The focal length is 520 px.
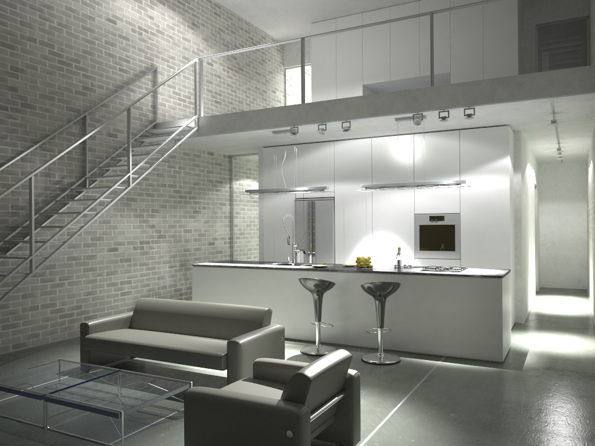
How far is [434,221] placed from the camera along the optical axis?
7971 mm

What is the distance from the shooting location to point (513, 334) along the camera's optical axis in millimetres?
7214

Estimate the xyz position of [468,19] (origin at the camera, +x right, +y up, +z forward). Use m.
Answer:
(3.25, 3.87, 9.78)

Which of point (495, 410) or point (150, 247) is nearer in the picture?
point (495, 410)

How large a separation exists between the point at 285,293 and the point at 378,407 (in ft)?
9.33

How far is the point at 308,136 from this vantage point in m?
8.36

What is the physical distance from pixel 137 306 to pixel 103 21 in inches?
176

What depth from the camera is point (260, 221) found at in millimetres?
9475

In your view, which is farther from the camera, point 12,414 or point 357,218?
point 357,218

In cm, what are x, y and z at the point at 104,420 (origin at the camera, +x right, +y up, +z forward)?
(-156, -160, 417)

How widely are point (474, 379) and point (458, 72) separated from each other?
6.61m

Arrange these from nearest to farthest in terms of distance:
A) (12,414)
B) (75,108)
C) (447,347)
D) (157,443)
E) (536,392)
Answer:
(157,443)
(12,414)
(536,392)
(447,347)
(75,108)

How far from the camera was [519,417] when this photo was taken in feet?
13.6

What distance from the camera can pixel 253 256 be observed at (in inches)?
406

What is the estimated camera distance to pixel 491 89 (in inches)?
243

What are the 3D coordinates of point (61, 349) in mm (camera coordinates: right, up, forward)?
(-3015, -1613, 6578)

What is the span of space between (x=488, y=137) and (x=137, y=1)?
234 inches

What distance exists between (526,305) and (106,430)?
7207 millimetres

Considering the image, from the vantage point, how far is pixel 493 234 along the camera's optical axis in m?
7.58

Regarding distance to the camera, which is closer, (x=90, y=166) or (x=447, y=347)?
(x=447, y=347)

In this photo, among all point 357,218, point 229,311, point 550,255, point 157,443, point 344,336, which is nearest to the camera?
point 157,443

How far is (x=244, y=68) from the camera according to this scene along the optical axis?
1108cm

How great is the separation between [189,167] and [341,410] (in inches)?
264
